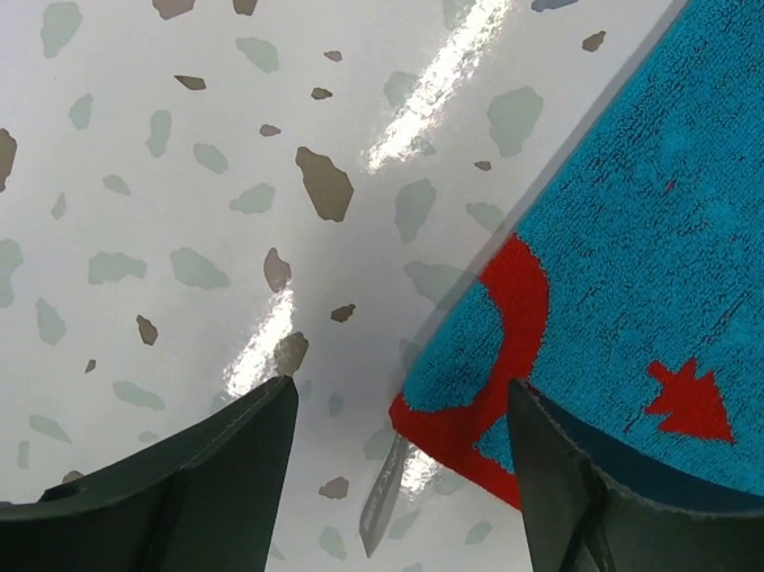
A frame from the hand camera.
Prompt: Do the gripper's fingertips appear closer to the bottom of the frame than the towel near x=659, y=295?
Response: Yes.

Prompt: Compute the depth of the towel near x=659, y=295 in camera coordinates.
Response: Its depth is about 16.9 centimeters.

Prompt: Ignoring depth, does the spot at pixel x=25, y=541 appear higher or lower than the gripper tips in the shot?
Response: The spot at pixel x=25, y=541 is lower in the shot.

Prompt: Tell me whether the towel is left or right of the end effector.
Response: Confirmed: right.

